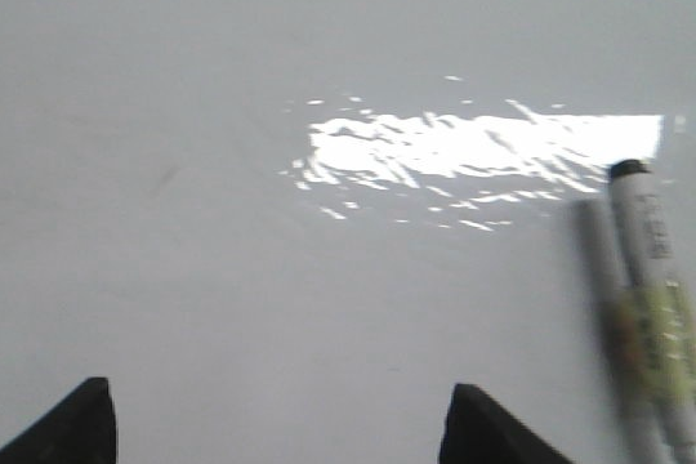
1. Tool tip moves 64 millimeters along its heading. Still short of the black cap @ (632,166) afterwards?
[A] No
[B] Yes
B
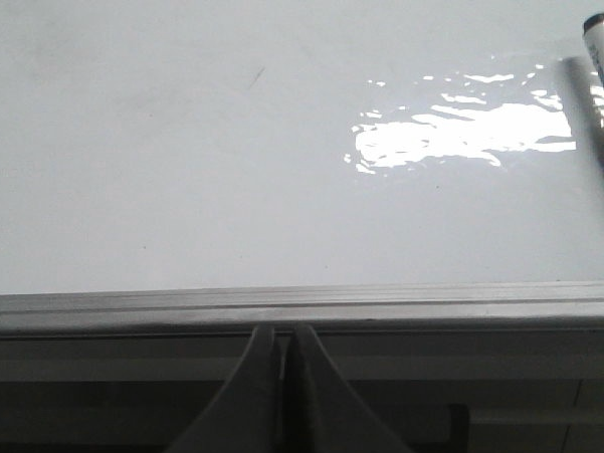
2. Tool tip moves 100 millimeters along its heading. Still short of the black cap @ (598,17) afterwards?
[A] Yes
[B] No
A
